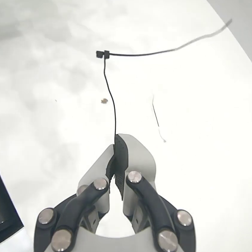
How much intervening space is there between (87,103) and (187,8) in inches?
13.75

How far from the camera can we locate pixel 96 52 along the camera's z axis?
0.317m

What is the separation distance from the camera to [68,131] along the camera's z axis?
0.903 feet

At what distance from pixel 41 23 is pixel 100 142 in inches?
11.94

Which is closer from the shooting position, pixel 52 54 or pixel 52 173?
pixel 52 173

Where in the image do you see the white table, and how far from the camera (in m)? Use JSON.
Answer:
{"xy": [217, 164], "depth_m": 0.290}

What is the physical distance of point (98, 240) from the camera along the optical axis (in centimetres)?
5.7

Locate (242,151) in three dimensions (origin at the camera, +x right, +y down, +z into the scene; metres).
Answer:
(0.245, 0.056, 0.301)

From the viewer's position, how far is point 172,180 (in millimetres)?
274

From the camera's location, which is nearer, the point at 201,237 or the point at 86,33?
the point at 201,237

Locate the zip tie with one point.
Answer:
[106,55]

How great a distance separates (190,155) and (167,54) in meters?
0.227

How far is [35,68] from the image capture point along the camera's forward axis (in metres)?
0.298

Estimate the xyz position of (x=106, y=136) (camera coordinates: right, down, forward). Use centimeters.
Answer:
(-4.1, 2.5, 28.1)

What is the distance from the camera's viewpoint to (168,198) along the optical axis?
264mm

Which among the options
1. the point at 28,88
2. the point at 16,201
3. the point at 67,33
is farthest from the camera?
the point at 67,33

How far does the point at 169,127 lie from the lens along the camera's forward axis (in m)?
0.298

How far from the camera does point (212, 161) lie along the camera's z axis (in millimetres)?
290

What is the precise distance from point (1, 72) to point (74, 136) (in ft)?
0.685
